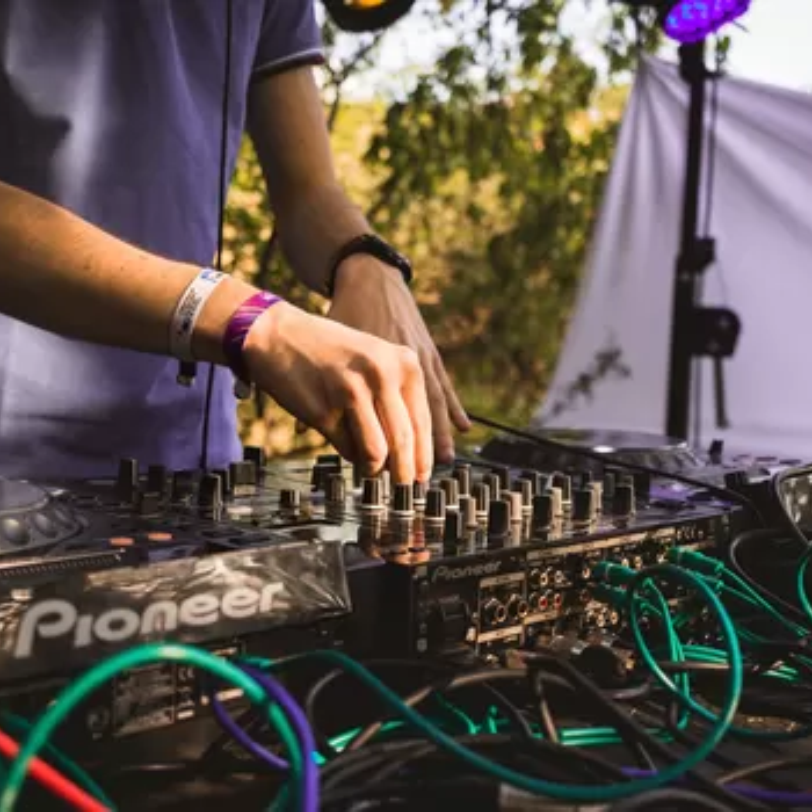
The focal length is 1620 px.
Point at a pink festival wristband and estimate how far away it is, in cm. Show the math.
Location: (242, 335)
Edge pixels: (237, 395), (258, 291)
Apparent size = √((258 - 237)² + (395 - 291)²) = 106 px
Physical size ≈ 6.9 cm
Depth = focal length × physical size / apparent size = 1620 × 6.9 / 106 = 105.5 cm
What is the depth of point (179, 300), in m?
1.05
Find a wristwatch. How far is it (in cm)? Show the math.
Location: (372, 251)
Edge pixels: (330, 263), (409, 261)
Apparent size = √((409 - 330)² + (263 - 261)²) = 79 px
Physical size ≈ 7.0 cm
Depth = focal length × physical size / apparent size = 1620 × 7.0 / 79 = 143.5 cm
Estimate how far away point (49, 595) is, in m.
0.81
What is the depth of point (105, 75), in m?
1.40
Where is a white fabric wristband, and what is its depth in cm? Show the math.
Location: (191, 312)
Edge pixels: (175, 356), (209, 267)
Apparent size = √((209 - 175)² + (356 - 267)²) = 95 px
Physical size ≈ 6.2 cm
Depth = focal length × physical size / apparent size = 1620 × 6.2 / 95 = 105.7 cm
